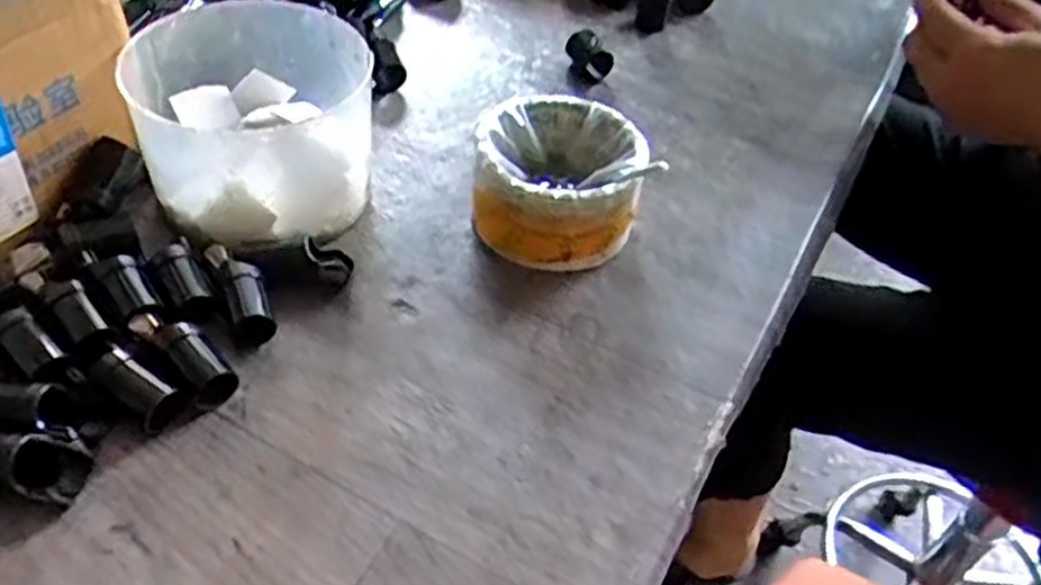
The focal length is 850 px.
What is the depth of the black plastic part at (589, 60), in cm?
56.8
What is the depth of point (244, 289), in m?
0.379
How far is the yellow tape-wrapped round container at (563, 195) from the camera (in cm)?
44.3
